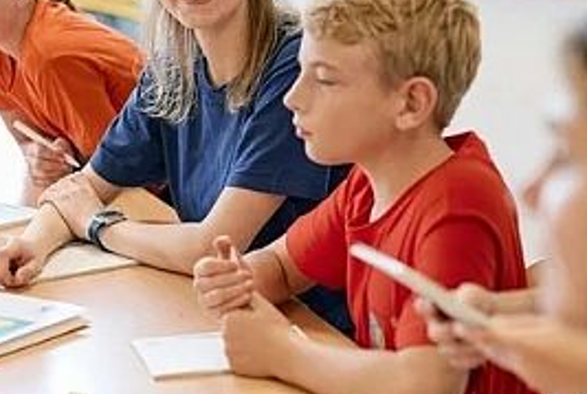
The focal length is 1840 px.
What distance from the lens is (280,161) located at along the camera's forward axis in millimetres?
2580

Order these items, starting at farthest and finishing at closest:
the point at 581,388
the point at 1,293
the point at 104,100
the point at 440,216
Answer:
1. the point at 104,100
2. the point at 1,293
3. the point at 440,216
4. the point at 581,388

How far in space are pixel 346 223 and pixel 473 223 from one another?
282 mm

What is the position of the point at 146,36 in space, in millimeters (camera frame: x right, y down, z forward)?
(-242, -264, 3021)

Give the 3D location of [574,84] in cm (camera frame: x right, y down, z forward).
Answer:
(19, -7, 123)

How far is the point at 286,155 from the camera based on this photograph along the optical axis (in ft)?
8.47

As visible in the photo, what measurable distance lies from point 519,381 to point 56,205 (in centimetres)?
98

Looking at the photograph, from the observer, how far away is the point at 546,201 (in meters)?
1.28

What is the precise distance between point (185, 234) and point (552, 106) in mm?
1331

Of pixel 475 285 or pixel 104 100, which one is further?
pixel 104 100

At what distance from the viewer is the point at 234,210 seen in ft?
8.47

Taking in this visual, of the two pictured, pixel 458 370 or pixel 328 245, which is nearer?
pixel 458 370

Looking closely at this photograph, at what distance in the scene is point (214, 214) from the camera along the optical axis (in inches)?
102

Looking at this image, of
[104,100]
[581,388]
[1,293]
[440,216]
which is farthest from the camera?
[104,100]

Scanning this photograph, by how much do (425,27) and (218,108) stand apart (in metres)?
0.61

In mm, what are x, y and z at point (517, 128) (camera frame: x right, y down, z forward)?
(480, -147, 4000)

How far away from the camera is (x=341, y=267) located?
236 cm

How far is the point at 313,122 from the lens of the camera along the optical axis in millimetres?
2222

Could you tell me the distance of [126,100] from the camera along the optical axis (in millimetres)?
3141

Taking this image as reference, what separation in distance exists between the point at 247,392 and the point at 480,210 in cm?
33

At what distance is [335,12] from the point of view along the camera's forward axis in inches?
87.9

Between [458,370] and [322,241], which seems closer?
[458,370]

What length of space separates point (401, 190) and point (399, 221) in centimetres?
5
